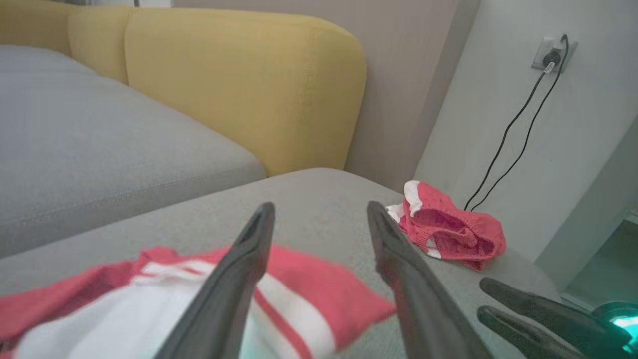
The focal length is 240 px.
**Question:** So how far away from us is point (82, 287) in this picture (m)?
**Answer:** Approx. 0.175 metres.

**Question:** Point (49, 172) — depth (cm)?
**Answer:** Approx. 35.8 centimetres.

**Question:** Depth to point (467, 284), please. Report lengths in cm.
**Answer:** Approx. 28.9 centimetres.

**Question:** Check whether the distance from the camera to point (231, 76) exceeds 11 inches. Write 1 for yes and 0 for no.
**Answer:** 1

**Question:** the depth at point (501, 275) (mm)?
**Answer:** Approx. 314 millimetres.

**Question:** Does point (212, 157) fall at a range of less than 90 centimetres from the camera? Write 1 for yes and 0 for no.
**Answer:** 1

